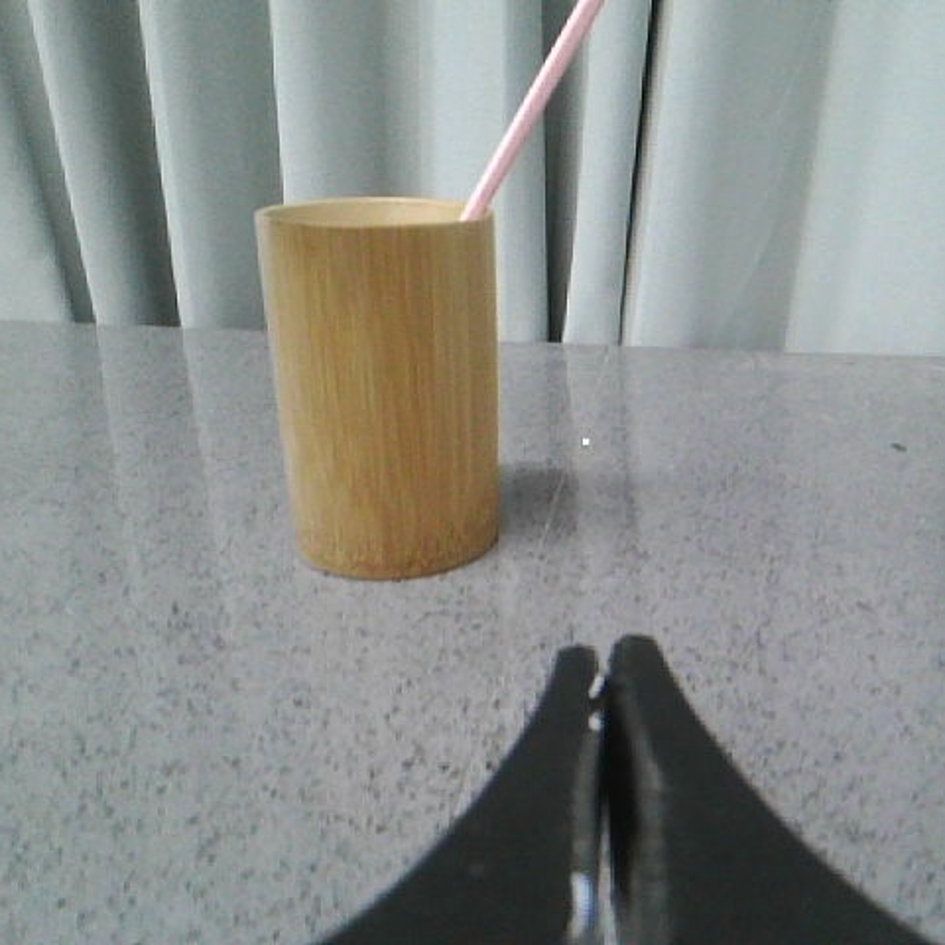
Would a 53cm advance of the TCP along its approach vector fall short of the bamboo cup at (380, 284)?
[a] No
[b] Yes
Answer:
[a]
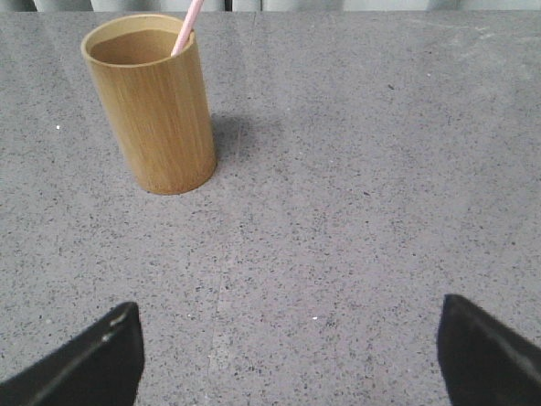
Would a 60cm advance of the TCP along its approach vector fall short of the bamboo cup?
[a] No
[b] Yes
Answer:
[a]
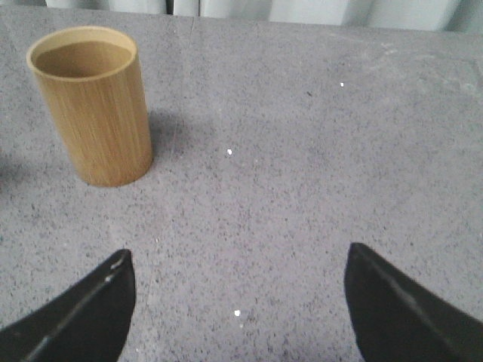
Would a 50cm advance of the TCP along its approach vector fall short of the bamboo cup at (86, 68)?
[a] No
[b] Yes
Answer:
[a]
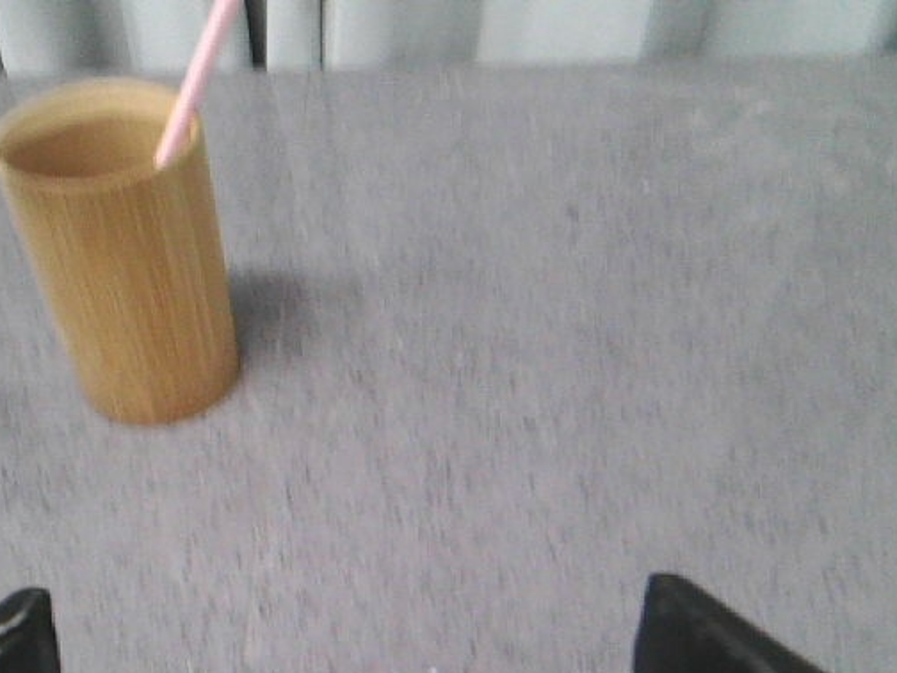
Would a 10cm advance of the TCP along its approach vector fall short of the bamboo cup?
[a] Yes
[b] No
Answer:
[a]
